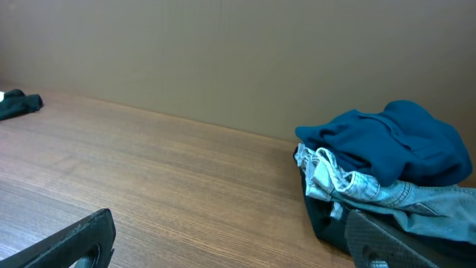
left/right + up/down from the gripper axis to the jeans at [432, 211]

Move the gripper 271 mm to the right and 164 mm down.

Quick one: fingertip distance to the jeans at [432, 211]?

Around 367 mm to the jeans.

